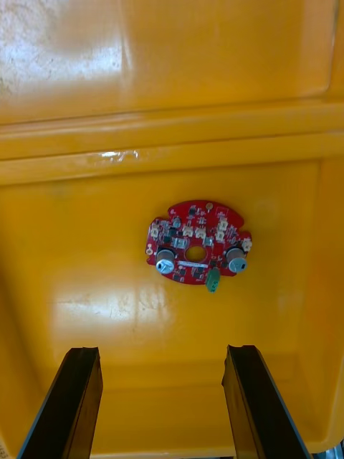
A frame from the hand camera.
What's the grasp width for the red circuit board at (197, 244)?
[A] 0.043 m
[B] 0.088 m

B

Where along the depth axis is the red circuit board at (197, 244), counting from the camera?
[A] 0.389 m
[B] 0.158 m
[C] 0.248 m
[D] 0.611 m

C

